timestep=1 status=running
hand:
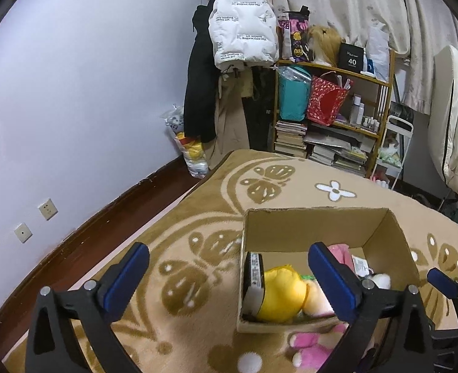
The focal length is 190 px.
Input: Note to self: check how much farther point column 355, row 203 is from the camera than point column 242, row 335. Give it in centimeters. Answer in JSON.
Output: {"answer_cm": 19.5}
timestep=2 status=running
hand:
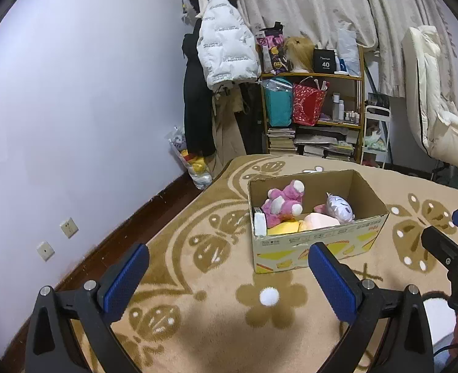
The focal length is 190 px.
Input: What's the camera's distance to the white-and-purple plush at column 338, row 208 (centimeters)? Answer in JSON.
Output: {"answer_cm": 30.3}
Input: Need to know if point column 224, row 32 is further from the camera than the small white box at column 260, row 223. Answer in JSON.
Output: {"answer": true}
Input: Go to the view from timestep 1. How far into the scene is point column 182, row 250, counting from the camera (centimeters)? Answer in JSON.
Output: {"answer_cm": 32.8}
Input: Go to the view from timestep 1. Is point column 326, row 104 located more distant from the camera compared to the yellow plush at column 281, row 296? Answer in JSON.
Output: {"answer": true}
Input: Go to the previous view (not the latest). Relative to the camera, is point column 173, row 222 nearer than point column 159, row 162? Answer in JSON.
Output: {"answer": true}
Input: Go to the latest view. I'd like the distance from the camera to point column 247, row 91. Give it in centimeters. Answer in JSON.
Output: {"answer_cm": 126.2}
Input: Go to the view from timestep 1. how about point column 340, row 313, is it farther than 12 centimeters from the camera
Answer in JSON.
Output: {"answer": false}
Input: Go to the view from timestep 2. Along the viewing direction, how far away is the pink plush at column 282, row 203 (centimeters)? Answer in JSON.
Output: {"answer_cm": 31.1}
